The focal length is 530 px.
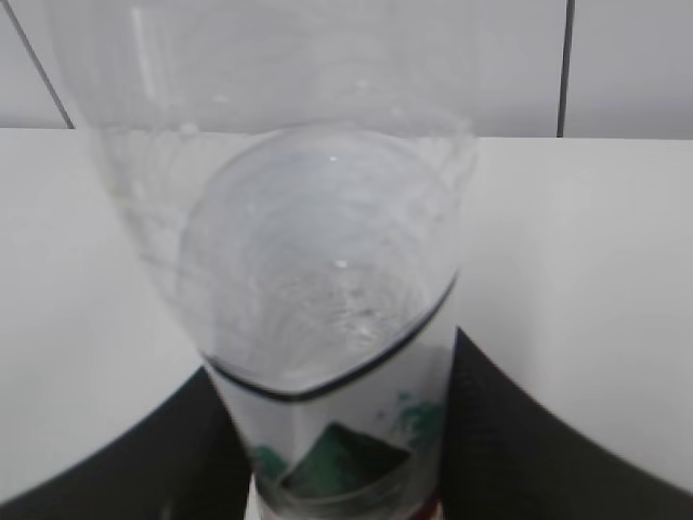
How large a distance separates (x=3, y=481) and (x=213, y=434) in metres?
0.196

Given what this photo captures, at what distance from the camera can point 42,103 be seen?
0.463m

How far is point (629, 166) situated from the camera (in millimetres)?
288

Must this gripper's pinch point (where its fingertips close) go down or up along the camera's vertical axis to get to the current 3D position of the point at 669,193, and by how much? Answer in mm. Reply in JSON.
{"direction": "up", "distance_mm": 49}

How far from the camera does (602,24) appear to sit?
285 mm

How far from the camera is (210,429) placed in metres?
0.077

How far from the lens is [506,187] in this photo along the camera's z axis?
0.964 ft

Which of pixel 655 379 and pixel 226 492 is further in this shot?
pixel 655 379

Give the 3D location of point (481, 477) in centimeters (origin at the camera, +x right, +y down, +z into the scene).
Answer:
(1.9, 3.4, 7.7)

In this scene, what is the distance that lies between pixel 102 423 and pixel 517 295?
0.614 ft

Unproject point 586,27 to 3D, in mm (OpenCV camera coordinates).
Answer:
(128, -114, 288)

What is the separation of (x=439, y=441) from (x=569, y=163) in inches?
9.46

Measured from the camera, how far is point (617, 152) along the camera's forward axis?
299mm

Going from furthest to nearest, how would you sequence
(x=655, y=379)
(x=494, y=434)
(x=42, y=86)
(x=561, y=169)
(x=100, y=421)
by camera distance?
(x=42, y=86) > (x=561, y=169) > (x=100, y=421) > (x=655, y=379) > (x=494, y=434)

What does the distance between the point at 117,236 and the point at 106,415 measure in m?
0.133

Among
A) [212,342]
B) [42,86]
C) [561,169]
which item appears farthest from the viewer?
[42,86]

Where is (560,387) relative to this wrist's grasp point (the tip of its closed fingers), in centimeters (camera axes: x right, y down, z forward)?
(8.0, 2.9, 7.7)

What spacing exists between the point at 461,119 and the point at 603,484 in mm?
305

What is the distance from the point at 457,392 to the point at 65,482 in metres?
0.059

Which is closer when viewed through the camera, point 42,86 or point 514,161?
point 514,161

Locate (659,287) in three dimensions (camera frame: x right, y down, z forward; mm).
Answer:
(130, 20, 223)

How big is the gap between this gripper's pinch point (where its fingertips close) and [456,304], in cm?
12.6

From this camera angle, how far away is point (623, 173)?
28.4 cm

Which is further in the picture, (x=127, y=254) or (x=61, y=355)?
(x=127, y=254)

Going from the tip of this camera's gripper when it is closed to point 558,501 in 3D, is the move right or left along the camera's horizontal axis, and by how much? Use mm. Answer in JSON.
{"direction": "right", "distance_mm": 24}

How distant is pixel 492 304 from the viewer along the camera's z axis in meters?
0.234

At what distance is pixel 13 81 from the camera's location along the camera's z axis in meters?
0.454
